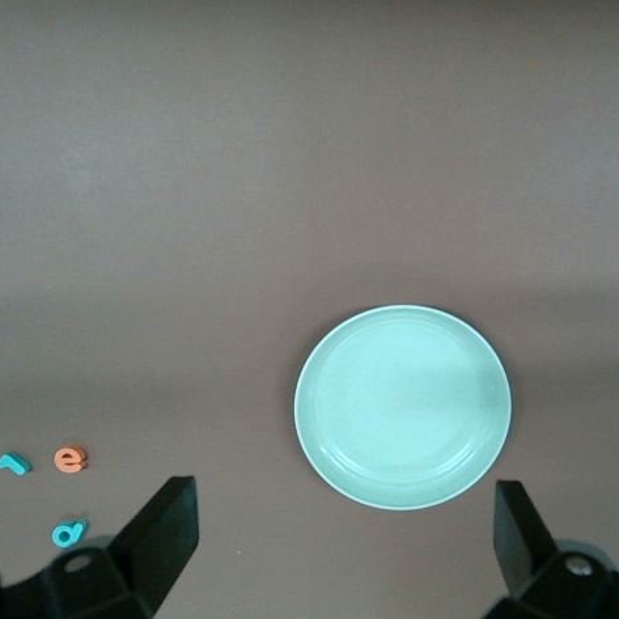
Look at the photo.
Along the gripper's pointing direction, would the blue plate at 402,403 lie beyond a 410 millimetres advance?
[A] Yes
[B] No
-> B
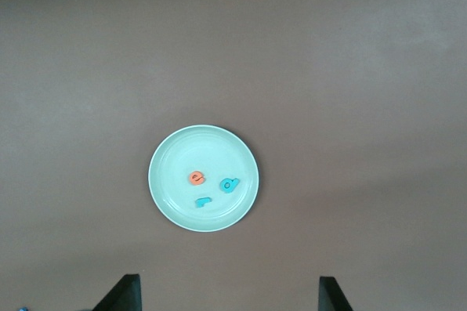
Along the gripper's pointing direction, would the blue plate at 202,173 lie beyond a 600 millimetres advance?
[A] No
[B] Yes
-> A
